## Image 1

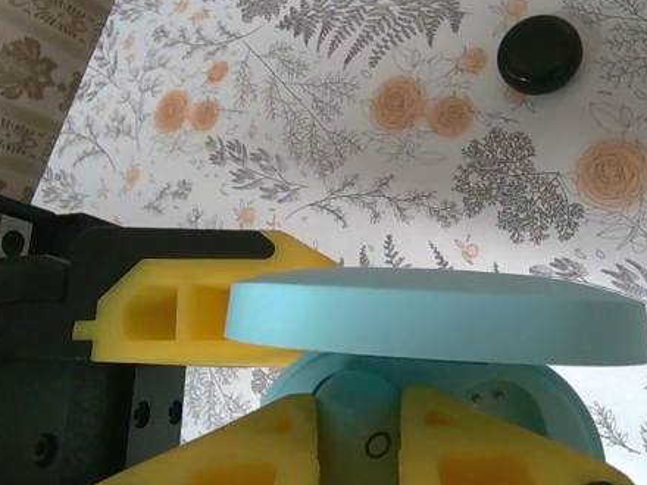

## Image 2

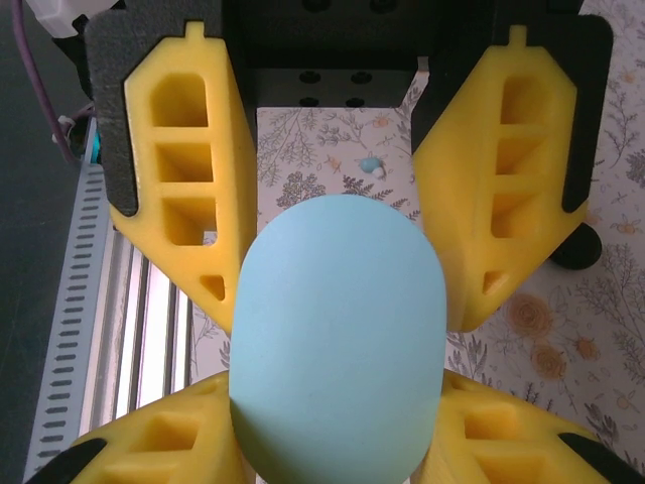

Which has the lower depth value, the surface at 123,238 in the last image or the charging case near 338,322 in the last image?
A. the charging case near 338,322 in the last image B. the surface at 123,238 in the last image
A
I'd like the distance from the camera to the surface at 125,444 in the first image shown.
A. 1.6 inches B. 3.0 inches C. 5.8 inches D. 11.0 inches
C
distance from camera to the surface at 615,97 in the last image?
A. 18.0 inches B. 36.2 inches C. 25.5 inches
A
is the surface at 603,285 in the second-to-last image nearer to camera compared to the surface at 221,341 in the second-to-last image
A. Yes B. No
B
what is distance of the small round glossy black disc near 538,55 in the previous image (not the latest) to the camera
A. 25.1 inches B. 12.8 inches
B
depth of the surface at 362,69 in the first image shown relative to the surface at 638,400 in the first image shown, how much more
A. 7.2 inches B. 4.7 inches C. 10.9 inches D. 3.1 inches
B
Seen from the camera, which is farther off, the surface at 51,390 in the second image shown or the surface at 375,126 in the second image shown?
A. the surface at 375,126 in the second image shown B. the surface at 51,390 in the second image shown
A
